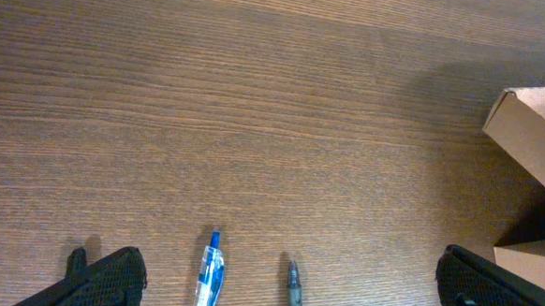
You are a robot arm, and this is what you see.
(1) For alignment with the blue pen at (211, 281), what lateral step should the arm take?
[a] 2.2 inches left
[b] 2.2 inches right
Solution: [a]
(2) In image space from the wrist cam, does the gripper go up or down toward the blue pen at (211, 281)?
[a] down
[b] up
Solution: [a]
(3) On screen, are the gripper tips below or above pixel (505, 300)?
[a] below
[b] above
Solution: [b]
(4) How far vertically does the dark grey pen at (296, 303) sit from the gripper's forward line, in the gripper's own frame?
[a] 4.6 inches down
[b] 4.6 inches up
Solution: [a]
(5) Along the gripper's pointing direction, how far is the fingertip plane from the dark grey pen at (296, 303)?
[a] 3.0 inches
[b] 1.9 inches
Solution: [a]
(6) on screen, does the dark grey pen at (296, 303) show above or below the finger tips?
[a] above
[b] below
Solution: [b]
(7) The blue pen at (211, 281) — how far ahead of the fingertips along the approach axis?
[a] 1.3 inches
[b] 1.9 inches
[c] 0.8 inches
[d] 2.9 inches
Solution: [d]
